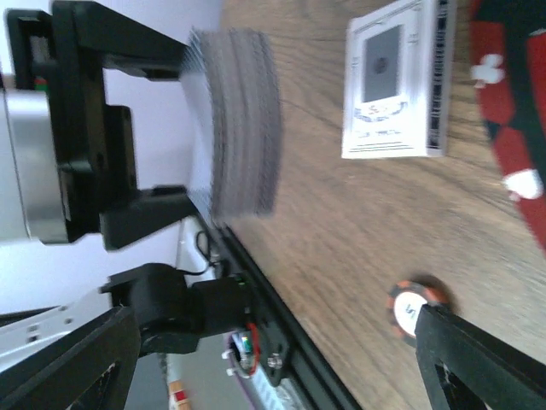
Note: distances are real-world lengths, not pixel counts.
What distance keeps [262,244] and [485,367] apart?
12.70 inches

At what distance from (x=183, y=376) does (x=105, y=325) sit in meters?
0.713

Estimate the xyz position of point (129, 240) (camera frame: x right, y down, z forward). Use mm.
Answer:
(-68, 17, 158)

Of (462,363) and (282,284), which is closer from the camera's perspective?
(462,363)

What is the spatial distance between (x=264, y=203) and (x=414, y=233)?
0.434 feet

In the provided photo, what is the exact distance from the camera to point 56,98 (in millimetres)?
141

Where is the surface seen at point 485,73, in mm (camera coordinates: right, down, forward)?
(108, -66, 166)

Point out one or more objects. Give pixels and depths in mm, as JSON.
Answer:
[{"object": "deck", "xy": [241, 120], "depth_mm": 105}]

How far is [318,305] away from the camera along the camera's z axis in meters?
0.294

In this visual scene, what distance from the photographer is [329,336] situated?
0.281 metres

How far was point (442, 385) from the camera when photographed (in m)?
0.080

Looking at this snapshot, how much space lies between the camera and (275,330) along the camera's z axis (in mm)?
338

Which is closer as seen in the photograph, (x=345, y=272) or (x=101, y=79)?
(x=101, y=79)

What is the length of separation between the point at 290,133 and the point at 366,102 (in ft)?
0.393

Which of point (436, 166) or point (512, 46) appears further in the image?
point (436, 166)

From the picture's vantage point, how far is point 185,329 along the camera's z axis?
0.333m

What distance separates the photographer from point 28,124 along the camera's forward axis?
0.088 meters

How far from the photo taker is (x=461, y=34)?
0.579 feet
